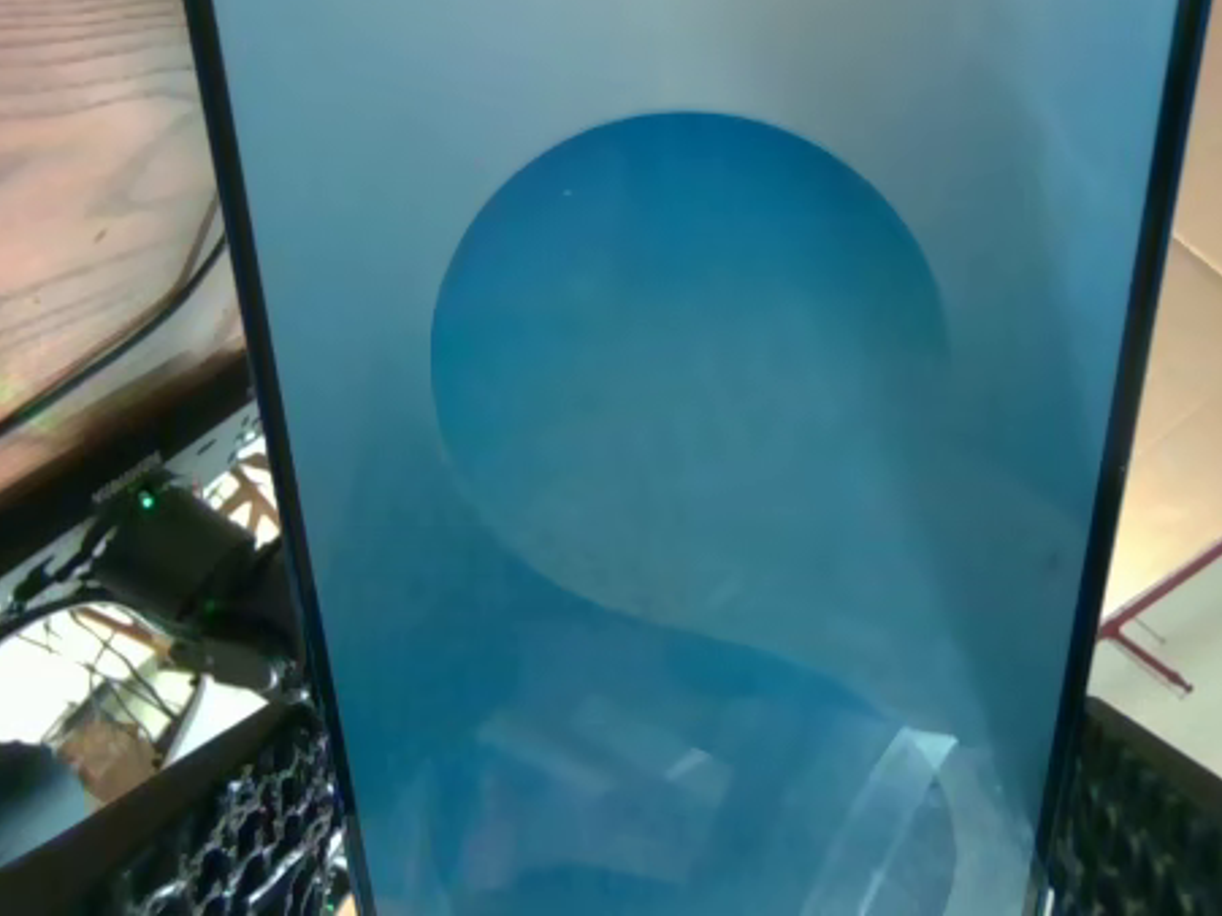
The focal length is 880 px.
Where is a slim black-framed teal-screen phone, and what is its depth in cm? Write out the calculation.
Position in the image: (700, 207)
Edge pixels: (266, 428), (1131, 428)
Apparent span = 1131 - 266 = 865 px
Actual span ~ 7.7 cm
Depth = focal length * actual span / apparent span = 880 * 7.7 / 865 = 7.8 cm
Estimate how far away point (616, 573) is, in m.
0.084
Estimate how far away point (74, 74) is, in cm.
28.4
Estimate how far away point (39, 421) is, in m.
0.392
